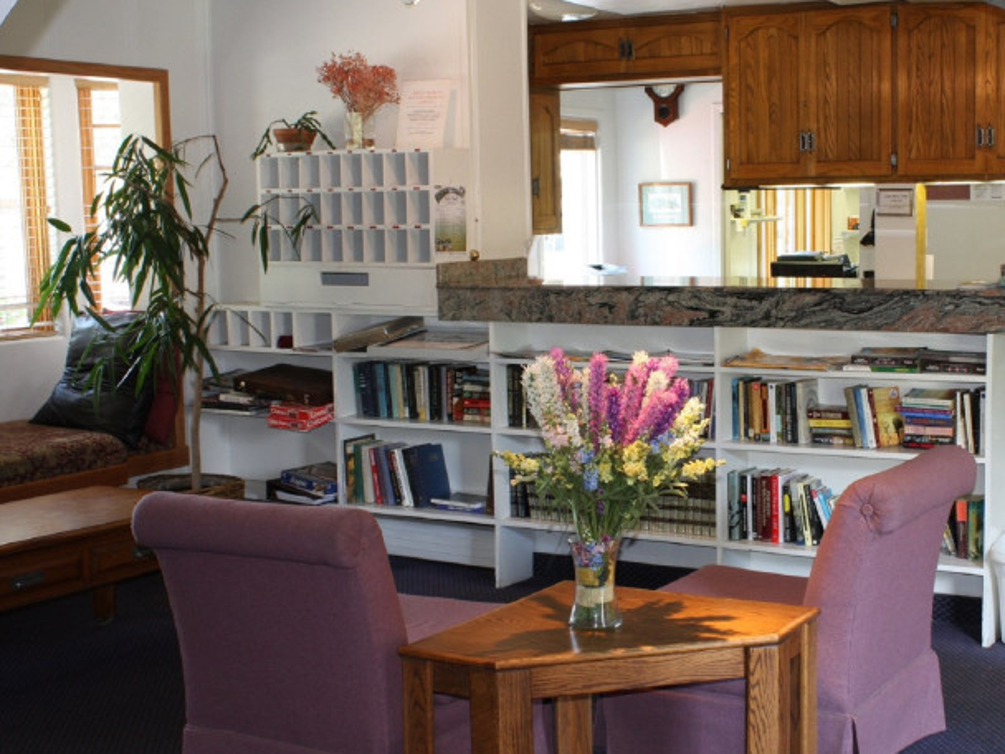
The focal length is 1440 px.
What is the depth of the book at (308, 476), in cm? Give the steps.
Edges: (278, 480), (337, 476)
Physical size ≈ 26.1 cm
Size in pixels = √((337 - 278)² + (480 - 476)²) = 59 px
Distance = focal length · physical size / size in pixels = 1440 · 26.1 / 59 = 637.0 cm
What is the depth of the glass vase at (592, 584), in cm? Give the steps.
Edges: (596, 540), (595, 630)
Physical size ≈ 20.6 cm
Size in pixels = √((596 - 595)² + (630 - 540)²) = 90 px
Distance = focal length · physical size / size in pixels = 1440 · 20.6 / 90 = 329.6 cm
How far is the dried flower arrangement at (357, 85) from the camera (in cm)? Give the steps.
Edges: (317, 79), (398, 79)
Physical size ≈ 33.7 cm
Size in pixels = 398 - 317 = 81 px
Distance = focal length · physical size / size in pixels = 1440 · 33.7 / 81 = 599.1 cm
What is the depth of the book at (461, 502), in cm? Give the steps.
Edges: (431, 500), (486, 505)
Physical size ≈ 23.0 cm
Size in pixels = √((486 - 431)² + (505 - 500)²) = 55 px
Distance = focal length · physical size / size in pixels = 1440 · 23.0 / 55 = 602.2 cm
